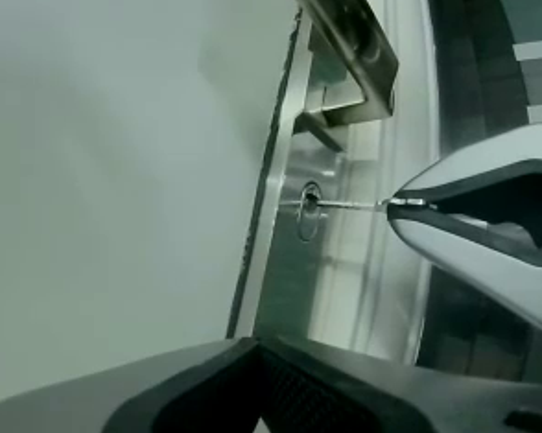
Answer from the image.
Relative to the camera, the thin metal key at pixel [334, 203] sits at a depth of 0.19 m.
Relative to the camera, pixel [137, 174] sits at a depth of 0.11 m.
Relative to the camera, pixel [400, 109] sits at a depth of 0.25 m.
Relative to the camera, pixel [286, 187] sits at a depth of 0.16 m.
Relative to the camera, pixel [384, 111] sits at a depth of 0.16 m.
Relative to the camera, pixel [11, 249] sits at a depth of 0.07 m.
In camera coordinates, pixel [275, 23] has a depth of 0.16 m.
